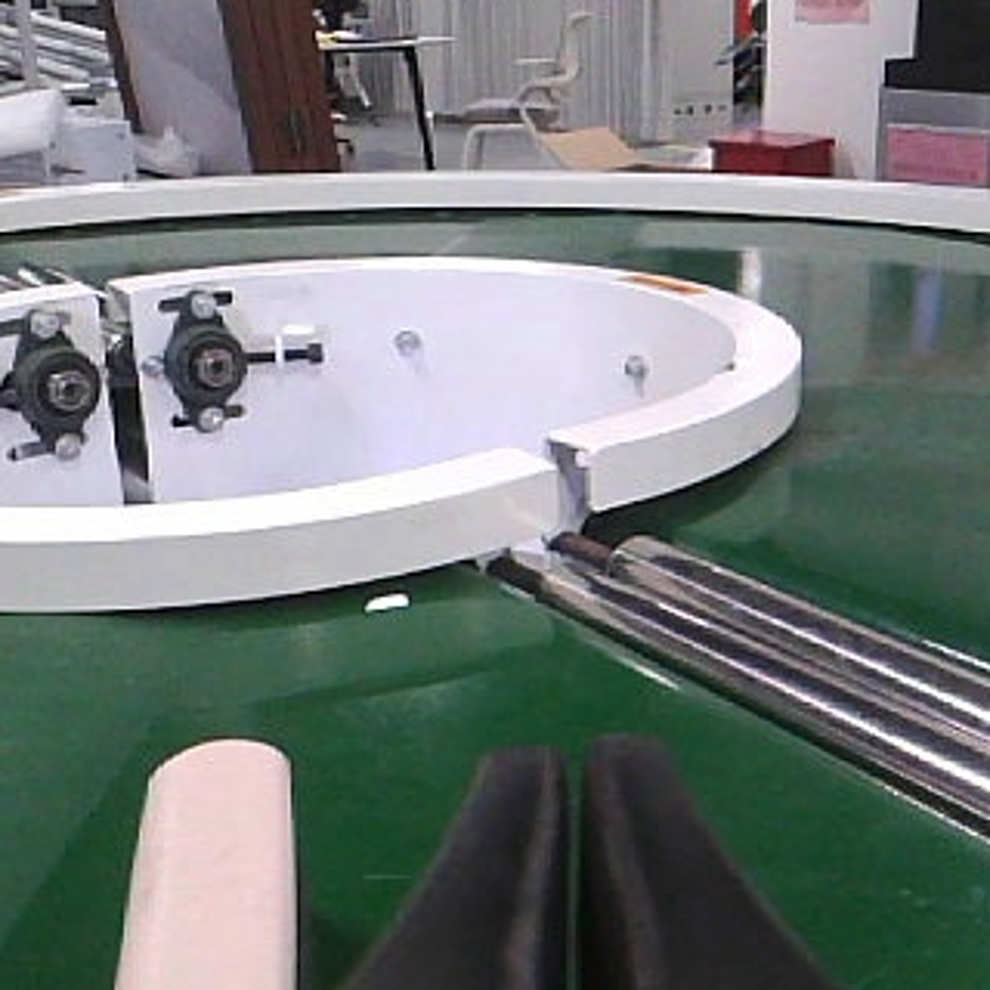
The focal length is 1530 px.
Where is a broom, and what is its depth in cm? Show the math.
Position in the image: (205, 957)
Edges: (119, 965), (296, 974)
Span in the image = √((296 - 119)² + (974 - 965)²) = 177 px
True span ≈ 4.0 cm
Depth = focal length × true span / span in the image = 1530 × 4.0 / 177 = 34.6 cm
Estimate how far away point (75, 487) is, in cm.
109.0
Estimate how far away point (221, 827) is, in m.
0.374
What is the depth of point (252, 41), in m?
2.016
